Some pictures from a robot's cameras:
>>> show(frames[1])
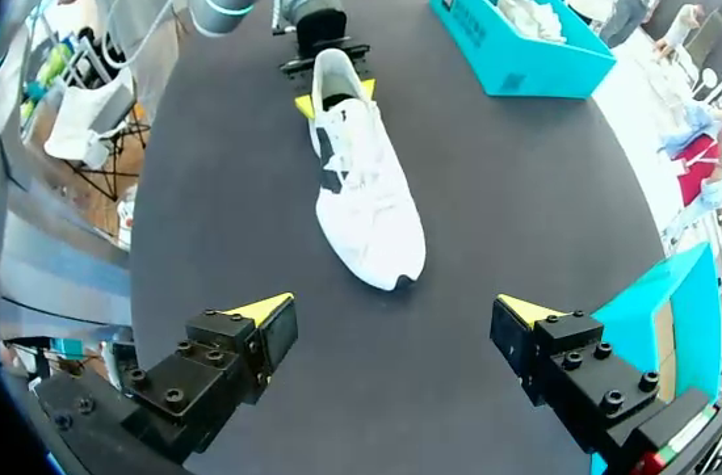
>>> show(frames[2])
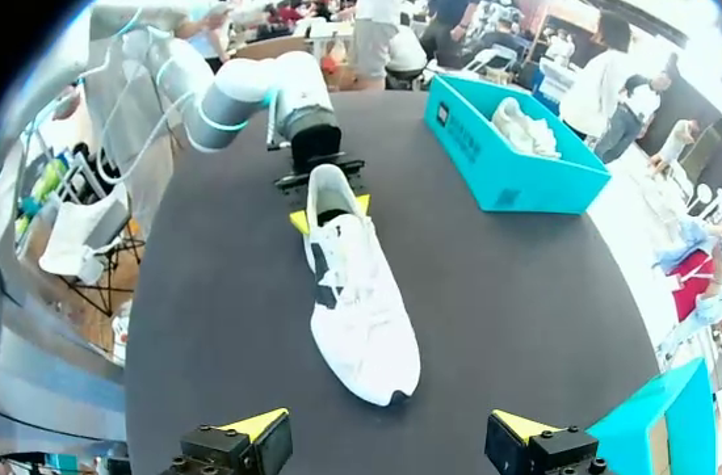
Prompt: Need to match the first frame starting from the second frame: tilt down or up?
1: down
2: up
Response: 1

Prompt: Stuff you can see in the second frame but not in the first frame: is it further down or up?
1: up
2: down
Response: 1

